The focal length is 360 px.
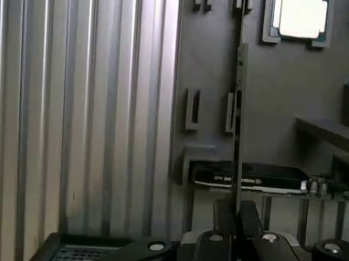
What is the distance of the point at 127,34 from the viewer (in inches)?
13.22

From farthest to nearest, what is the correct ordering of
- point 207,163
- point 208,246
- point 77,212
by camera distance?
point 77,212 > point 207,163 > point 208,246

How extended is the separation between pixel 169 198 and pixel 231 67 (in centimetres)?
14.1

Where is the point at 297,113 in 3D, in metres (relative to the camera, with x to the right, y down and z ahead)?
(0.119, -0.016, 0.340)

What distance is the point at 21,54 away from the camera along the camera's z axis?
339 mm

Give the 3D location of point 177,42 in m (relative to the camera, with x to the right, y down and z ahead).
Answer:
(0.003, -0.083, 0.337)

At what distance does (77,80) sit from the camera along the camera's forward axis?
341 mm

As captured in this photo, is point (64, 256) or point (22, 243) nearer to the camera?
point (64, 256)

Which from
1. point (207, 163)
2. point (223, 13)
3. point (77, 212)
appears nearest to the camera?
point (207, 163)

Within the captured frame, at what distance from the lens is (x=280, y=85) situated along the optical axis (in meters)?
0.336

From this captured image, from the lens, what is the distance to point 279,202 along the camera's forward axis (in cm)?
36.2

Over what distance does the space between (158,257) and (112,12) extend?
0.281 meters

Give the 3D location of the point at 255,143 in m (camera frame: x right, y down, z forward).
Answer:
(0.078, 0.012, 0.343)

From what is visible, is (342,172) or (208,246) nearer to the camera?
(208,246)

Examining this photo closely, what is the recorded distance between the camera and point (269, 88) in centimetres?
33.6

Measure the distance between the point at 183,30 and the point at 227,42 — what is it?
43mm

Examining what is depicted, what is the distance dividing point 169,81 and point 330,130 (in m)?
0.152

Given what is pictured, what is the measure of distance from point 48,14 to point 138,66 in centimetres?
9.5

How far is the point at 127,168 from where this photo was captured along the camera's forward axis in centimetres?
35.5

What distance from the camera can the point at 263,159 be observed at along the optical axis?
0.346 m

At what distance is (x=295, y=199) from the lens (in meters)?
0.362

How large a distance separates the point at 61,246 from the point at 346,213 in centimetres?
28.4
